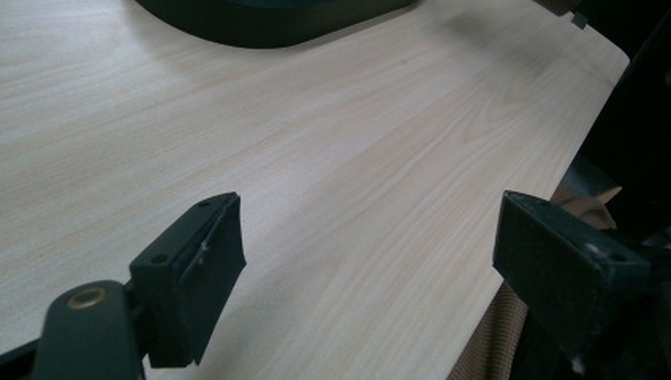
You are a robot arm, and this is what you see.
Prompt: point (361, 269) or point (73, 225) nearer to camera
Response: Point (73, 225).

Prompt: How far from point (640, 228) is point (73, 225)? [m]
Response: About 0.617 meters.

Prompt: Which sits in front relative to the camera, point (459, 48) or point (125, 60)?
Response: Point (125, 60).

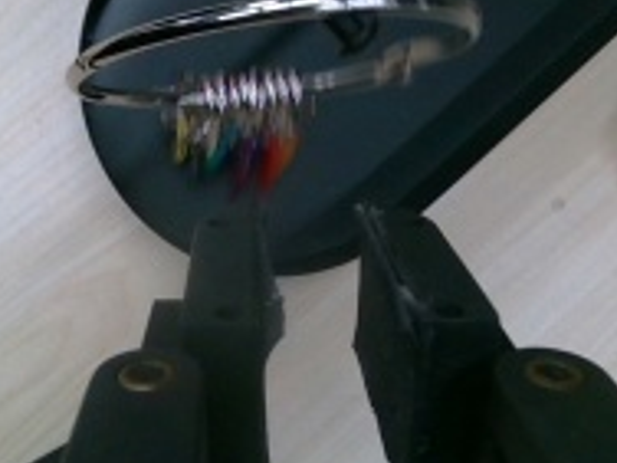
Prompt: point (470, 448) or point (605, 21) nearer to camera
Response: Point (470, 448).

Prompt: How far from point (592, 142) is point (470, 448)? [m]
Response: About 0.281 meters.

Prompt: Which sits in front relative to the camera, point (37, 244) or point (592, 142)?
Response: Point (37, 244).

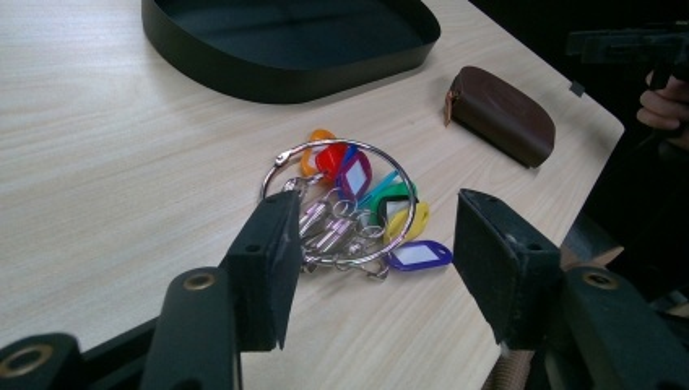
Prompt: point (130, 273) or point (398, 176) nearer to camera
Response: Point (130, 273).

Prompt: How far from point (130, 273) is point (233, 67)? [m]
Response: About 0.131 meters.

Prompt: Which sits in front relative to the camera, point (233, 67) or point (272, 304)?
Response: Point (272, 304).

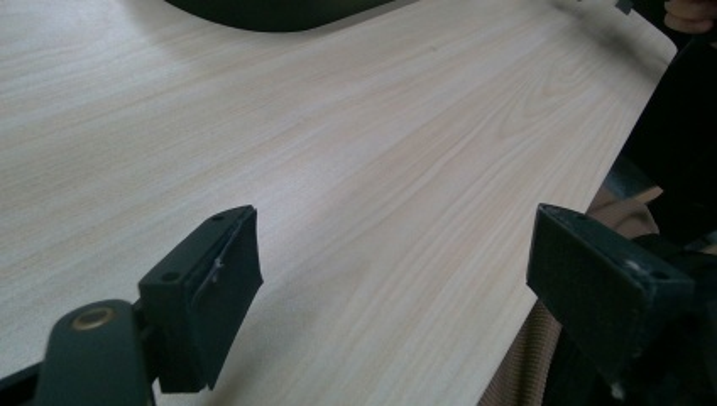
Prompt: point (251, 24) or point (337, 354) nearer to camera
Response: Point (337, 354).

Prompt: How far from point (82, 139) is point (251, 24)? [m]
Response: About 0.108 meters.

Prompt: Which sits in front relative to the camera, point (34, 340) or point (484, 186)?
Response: Point (34, 340).

